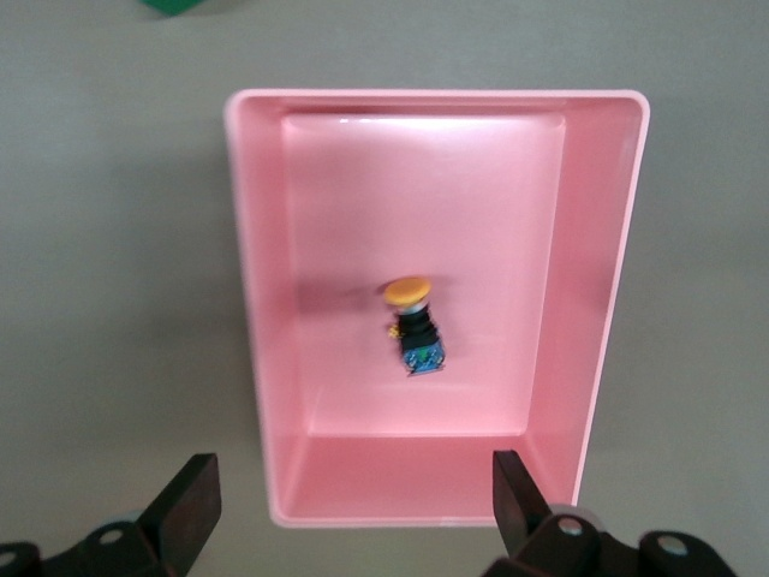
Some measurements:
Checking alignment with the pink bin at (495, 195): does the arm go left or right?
Right.

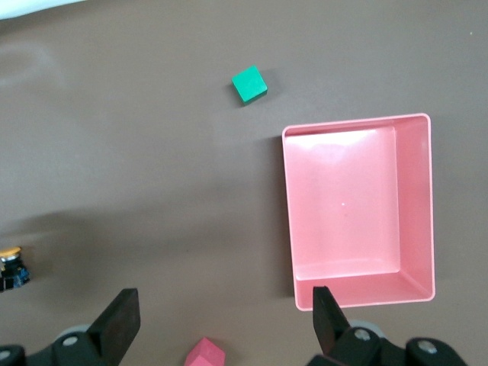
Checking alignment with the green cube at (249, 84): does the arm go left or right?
Right.

